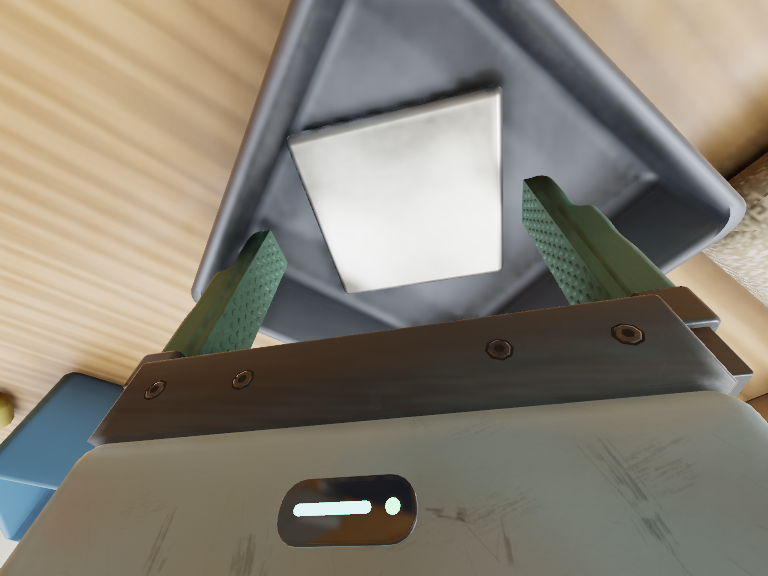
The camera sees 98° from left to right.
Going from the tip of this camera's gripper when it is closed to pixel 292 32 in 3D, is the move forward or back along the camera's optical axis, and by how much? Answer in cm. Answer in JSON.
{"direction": "back", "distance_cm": 6.4}

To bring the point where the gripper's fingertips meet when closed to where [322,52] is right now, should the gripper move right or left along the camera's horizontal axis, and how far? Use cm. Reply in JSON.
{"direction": "left", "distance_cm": 2.7}

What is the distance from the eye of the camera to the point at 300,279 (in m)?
0.19

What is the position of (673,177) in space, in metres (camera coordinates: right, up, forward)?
(0.113, 0.043, 0.129)

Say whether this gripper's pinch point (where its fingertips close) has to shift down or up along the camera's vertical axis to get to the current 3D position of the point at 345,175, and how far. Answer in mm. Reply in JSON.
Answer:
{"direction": "up", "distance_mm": 21}

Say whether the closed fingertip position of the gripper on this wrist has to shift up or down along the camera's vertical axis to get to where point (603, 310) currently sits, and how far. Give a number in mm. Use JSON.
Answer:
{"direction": "down", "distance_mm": 32}

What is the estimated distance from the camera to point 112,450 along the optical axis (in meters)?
0.06

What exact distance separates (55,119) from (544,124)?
0.705 feet

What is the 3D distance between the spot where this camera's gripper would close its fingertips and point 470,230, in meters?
0.04

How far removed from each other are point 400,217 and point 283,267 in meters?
0.06

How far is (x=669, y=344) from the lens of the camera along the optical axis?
0.05 metres

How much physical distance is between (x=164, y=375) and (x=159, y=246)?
149 millimetres

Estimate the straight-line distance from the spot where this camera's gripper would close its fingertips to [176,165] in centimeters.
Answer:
11.0

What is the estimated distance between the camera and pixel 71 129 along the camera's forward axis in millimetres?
152

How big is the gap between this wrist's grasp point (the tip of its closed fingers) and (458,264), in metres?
0.05

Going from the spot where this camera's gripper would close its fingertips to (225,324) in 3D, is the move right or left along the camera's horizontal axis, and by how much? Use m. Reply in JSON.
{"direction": "left", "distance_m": 0.057}

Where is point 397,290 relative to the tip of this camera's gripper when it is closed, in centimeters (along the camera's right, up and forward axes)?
(0.4, -3.0, 4.9)

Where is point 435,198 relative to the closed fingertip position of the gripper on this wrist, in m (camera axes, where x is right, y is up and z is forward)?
(0.019, 0.013, 0.002)

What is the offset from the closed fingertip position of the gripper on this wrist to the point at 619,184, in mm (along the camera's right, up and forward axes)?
(105, 20, 3)

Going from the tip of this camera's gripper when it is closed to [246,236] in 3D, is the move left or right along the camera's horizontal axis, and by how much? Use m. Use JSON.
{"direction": "left", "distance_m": 0.077}
